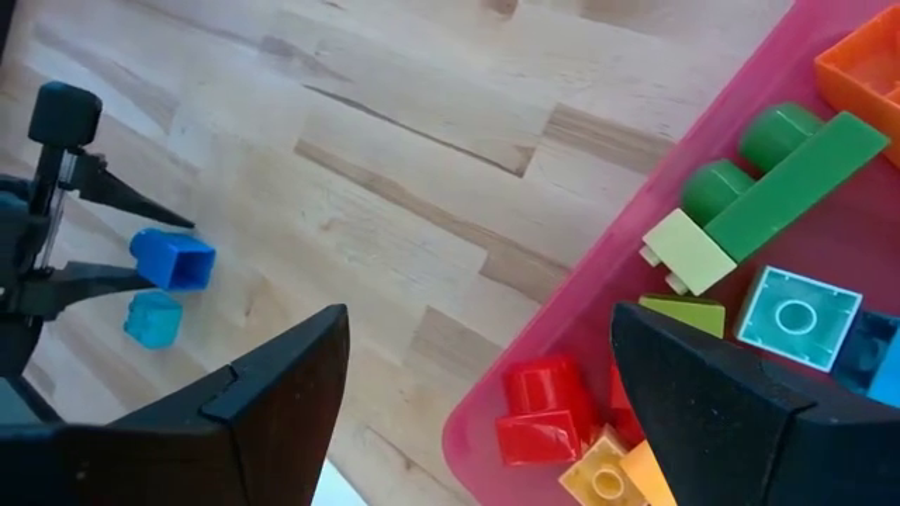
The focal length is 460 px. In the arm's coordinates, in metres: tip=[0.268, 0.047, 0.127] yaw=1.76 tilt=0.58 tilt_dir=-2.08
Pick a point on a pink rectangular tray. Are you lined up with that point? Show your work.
Pink rectangular tray: at (564, 338)
Going straight down, the gripper lands at: (592, 288)
Gap right in the picture ≈ -0.013 m
Gap up in the picture ≈ -0.025 m
Picture right, in the arm's axes = (cos(yaw), sin(yaw)) = (cos(1.76), sin(1.76)) = (-0.188, 0.982)
Picture up, in the arm's axes = (-sin(yaw), cos(yaw)) = (-0.982, -0.188)
Move = gap right · picture right + gap up · picture up = -0.013 · (-0.188, 0.982) + (-0.025) · (-0.982, -0.188) = (0.027, -0.008) m
New position = tip + move = (0.268, 0.047) + (0.027, -0.008) = (0.295, 0.039) m
Length of the move = √(0.027² + (-0.008)²) = 0.028 m
Lined up (within 0.02 m)? 0.028 ≥ 0.02, so no
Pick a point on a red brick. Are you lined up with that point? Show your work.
Red brick: at (542, 408)
Going straight down, the gripper lands at: (592, 288)
Gap right in the picture ≈ -0.011 m
Gap up in the picture ≈ -0.045 m
Picture right, in the arm's axes = (cos(yaw), sin(yaw)) = (cos(1.76), sin(1.76)) = (-0.188, 0.982)
Picture up, in the arm's axes = (-sin(yaw), cos(yaw)) = (-0.982, -0.188)
Move = gap right · picture right + gap up · picture up = -0.011 · (-0.188, 0.982) + (-0.045) · (-0.982, -0.188) = (0.046, -0.002) m
New position = tip + move = (0.268, 0.047) + (0.046, -0.002) = (0.314, 0.045) m
Length of the move = √(0.046² + (-0.002)²) = 0.046 m
Lined up (within 0.02 m)? 0.046 ≥ 0.02, so no
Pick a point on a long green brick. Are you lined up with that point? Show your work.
Long green brick: at (781, 167)
Going straight down, the gripper lands at: (592, 288)
Gap right in the picture ≈ 0.075 m
Gap up in the picture ≈ 0.051 m
Picture right, in the arm's axes = (cos(yaw), sin(yaw)) = (cos(1.76), sin(1.76)) = (-0.188, 0.982)
Picture up, in the arm's axes = (-sin(yaw), cos(yaw)) = (-0.982, -0.188)
Move = gap right · picture right + gap up · picture up = 0.075 · (-0.188, 0.982) + 0.051 · (-0.982, -0.188) = (-0.064, 0.064) m
New position = tip + move = (0.268, 0.047) + (-0.064, 0.064) = (0.204, 0.111) m
Length of the move = √((-0.064)² + 0.064²) = 0.091 m
Lined up (within 0.02 m)? 0.091 ≥ 0.02, so no
